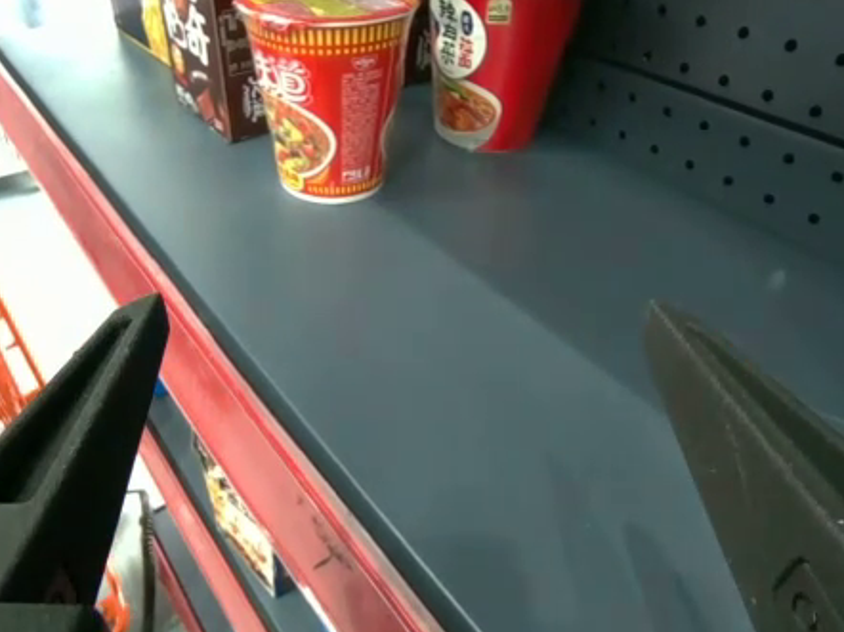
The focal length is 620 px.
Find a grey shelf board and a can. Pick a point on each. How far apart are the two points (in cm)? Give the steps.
Grey shelf board: pixel (424, 314), depth ≈ 31.6 cm
Can: pixel (501, 33), depth ≈ 39.2 cm
Offset in the image plane ≈ 19.0 cm
Depth offset = 39.2 − 31.6 = 7.6 cm
Straight-line distance = √(offset in the image plane² + depth offset²) = √(19.0² + 7.6²) = 20.5 cm
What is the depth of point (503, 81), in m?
0.412
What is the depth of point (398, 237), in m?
0.363
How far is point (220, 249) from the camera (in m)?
0.355
